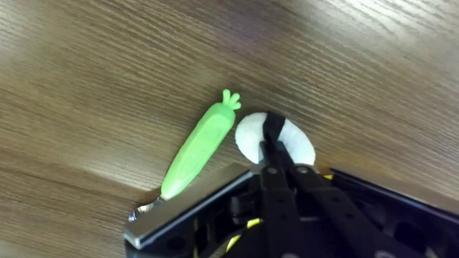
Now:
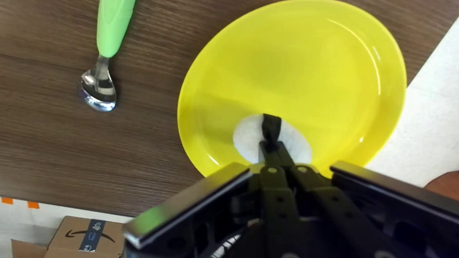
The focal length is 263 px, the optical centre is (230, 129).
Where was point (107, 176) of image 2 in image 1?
out of view
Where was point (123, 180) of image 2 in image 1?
out of view
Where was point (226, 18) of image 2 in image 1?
hidden
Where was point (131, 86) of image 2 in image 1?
hidden
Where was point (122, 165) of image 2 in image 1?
out of view
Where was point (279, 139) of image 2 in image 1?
on the gripper
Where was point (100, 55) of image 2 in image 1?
[159, 196]
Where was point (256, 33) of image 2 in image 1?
hidden
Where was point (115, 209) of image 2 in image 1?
out of view
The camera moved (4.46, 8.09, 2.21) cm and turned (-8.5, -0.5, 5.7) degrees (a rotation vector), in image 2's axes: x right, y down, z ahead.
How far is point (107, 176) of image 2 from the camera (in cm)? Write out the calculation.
Same point in image 1: out of view, so can't triangulate
Estimated depth ≈ 26.2 cm
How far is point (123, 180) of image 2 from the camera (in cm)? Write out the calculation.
Same point in image 1: out of view, so can't triangulate
Estimated depth ≈ 26.6 cm
